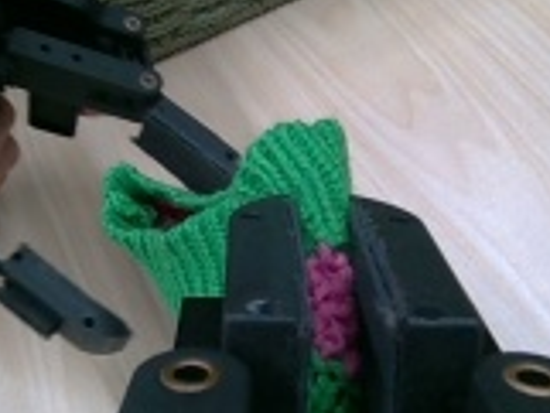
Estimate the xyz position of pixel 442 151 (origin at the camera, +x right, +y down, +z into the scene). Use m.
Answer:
(0.069, -0.023, 0.313)

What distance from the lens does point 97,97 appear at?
9.28 inches

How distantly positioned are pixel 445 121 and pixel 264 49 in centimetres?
9.9

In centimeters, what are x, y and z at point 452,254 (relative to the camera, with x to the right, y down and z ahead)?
(6.7, 1.8, 28.5)

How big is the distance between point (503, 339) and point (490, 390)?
20.6cm

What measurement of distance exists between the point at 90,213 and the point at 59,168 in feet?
0.111

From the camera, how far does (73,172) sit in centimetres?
34.1

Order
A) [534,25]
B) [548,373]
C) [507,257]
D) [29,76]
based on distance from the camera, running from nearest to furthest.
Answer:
[548,373] < [29,76] < [507,257] < [534,25]

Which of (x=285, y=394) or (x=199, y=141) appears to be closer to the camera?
(x=285, y=394)

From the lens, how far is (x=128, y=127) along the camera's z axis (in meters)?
0.352

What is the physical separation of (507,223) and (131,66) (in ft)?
0.503

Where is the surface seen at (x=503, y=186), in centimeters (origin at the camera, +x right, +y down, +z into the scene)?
(9.0, -0.8, 29.8)

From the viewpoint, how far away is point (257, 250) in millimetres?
88

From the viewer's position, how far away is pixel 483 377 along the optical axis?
0.230 feet

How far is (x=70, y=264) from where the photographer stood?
12.27 inches

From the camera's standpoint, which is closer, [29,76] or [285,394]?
[285,394]

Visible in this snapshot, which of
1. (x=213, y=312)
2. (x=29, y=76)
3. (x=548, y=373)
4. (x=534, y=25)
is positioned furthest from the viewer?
(x=534, y=25)

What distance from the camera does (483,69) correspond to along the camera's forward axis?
33.5cm

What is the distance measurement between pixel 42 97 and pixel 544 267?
0.617 feet

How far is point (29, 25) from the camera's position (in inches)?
9.59

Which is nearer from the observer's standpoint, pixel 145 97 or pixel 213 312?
pixel 213 312

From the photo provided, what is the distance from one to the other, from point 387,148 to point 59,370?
0.162m

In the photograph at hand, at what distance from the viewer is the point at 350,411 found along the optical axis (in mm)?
90
